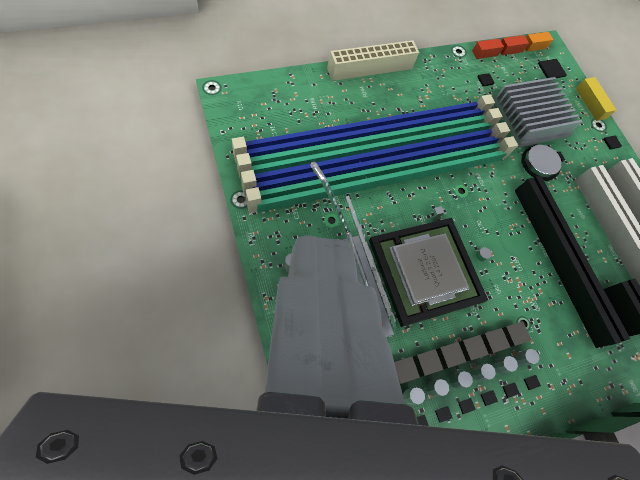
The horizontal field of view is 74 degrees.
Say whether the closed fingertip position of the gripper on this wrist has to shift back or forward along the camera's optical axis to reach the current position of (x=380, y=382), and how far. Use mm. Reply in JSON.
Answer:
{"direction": "back", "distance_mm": 66}

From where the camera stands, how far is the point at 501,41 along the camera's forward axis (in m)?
0.272

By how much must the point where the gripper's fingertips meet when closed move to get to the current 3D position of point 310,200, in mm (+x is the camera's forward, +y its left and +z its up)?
(62, 4, 31)

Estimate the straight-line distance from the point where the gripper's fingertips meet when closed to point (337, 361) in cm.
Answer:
6.3

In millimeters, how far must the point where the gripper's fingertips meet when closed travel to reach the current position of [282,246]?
55

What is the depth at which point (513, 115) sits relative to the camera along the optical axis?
0.809ft

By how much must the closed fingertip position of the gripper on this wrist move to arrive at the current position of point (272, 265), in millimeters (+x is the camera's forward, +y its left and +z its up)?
(47, 22, -1)

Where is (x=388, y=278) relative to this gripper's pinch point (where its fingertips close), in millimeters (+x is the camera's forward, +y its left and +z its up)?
(48, -33, -7)

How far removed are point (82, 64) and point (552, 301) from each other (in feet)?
0.917

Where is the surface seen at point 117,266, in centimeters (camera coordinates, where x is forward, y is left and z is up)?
(19.4, 9.3, -1.2)

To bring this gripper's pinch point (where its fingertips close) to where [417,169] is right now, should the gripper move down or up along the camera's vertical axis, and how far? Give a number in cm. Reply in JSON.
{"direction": "up", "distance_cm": 4.9}

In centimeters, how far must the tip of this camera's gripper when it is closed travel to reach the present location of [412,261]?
6.7

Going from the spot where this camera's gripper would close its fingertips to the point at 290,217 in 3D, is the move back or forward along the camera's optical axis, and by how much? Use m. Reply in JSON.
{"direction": "forward", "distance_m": 0.058}

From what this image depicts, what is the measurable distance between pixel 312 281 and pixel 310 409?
46 mm

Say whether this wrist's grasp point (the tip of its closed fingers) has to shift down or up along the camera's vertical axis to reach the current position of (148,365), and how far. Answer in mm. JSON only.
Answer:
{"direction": "down", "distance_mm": 42}

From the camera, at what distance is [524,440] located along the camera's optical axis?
0.067m

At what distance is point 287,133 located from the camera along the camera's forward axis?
23.0 cm

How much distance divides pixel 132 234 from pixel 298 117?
107 millimetres

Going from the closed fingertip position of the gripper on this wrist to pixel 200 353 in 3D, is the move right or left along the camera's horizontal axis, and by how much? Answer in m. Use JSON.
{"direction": "left", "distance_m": 0.051}

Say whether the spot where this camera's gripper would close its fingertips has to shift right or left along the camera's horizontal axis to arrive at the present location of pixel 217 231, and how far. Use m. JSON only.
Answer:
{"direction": "left", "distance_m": 0.049}
